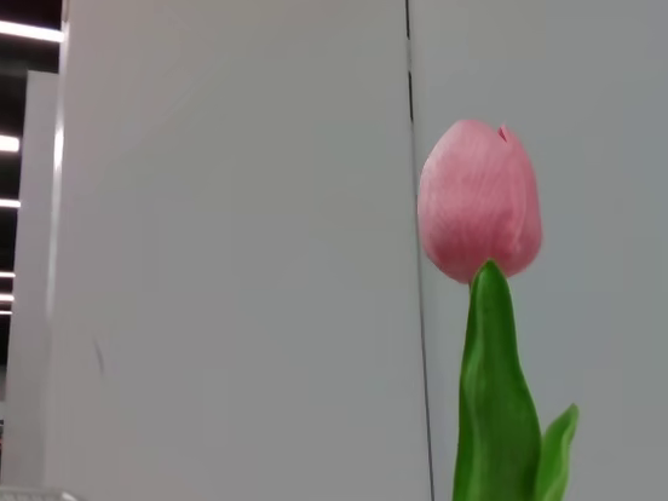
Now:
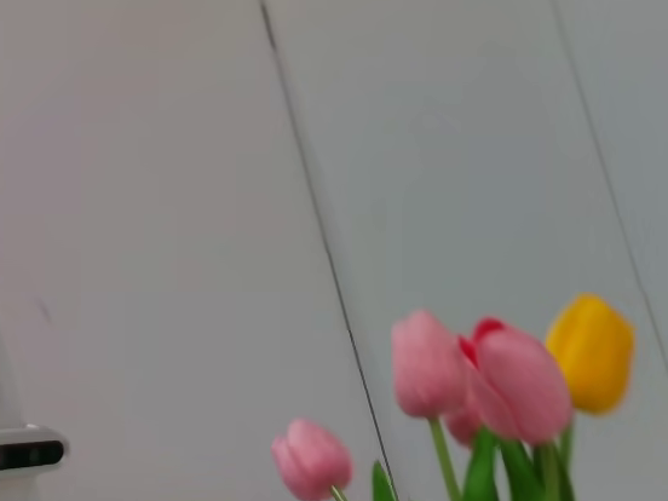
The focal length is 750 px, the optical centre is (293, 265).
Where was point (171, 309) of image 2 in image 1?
[239, 390]
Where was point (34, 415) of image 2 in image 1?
[59, 478]
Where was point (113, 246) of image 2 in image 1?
[193, 306]
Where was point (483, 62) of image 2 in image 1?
[667, 192]
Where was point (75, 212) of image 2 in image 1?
[162, 261]
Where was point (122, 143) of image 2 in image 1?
[231, 197]
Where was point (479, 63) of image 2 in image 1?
[662, 193]
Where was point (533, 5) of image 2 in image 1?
out of view
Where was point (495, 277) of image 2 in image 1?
[631, 452]
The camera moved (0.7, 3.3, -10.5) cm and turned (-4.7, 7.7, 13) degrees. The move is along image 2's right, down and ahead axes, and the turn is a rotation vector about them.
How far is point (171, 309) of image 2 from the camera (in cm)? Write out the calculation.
Match in image 1: (239, 390)
Lens distortion: small
With the camera's turn undone = (239, 390) rotated by (4.7, -7.7, -13) degrees = (161, 350)
Parallax in y = 350 − 309 = 41 px
Pixels from centre = 350 − 265 = 85 px
Depth = (focal length × move down − pixels from centre × move ahead) ÷ parallax = (750 × 3.3 − 85 × (-10.5)) ÷ 41 = (2475 − (-892.5)) ÷ 41 = 3367.5 ÷ 41 = 82.1 cm
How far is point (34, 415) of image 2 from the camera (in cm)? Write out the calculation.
Match in image 1: (59, 478)
Lens distortion: small
With the camera's turn undone = (59, 478) rotated by (4.7, -7.7, -13) degrees = (0, 481)
Parallax in y = 481 − 415 = 66 px
Pixels from centre = 481 − 265 = 216 px
Depth = (focal length × move down − pixels from centre × move ahead) ÷ parallax = (750 × 3.3 − 216 × (-10.5)) ÷ 66 = (2475 − (-2268)) ÷ 66 = 4743 ÷ 66 = 71.9 cm
